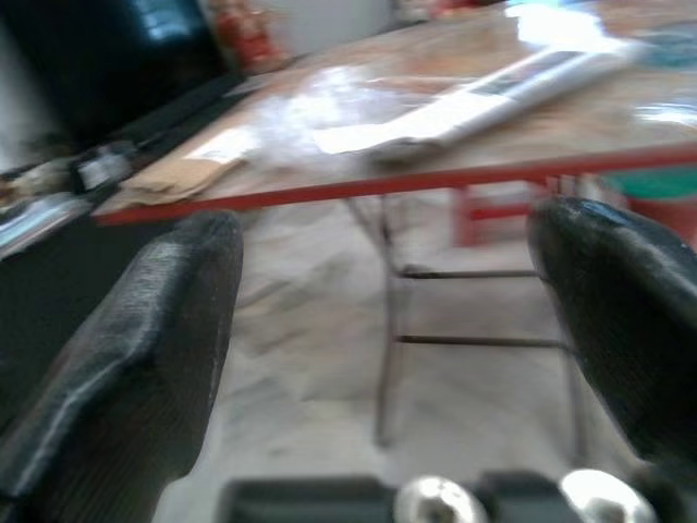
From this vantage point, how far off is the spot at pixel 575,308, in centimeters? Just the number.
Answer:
8.3
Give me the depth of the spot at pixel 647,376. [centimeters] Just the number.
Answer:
6.5
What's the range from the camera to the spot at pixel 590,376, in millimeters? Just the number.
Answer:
82
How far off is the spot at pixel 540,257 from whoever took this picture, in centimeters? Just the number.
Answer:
9.6
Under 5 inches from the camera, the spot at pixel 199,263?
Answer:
Yes
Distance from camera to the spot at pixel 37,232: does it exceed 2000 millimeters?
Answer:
No
